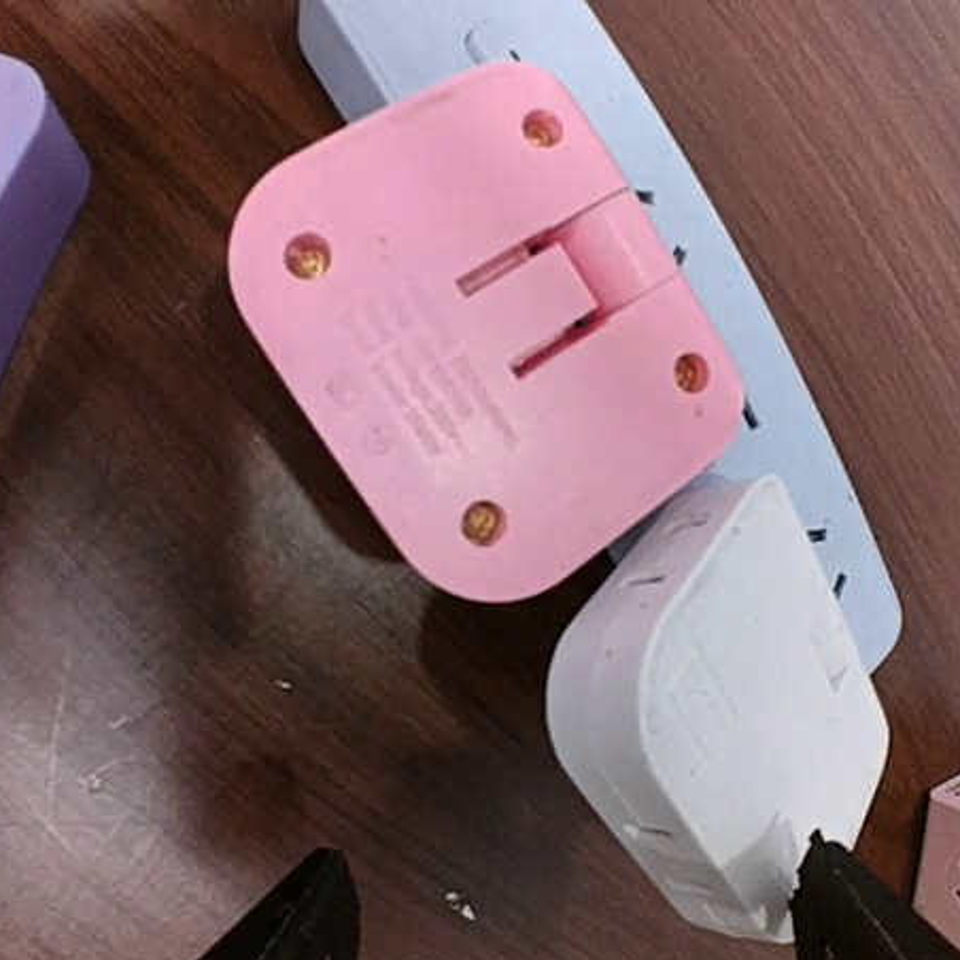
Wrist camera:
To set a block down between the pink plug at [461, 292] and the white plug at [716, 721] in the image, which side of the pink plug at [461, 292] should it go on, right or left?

right

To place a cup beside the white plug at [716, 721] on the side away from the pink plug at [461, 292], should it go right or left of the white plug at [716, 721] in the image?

right

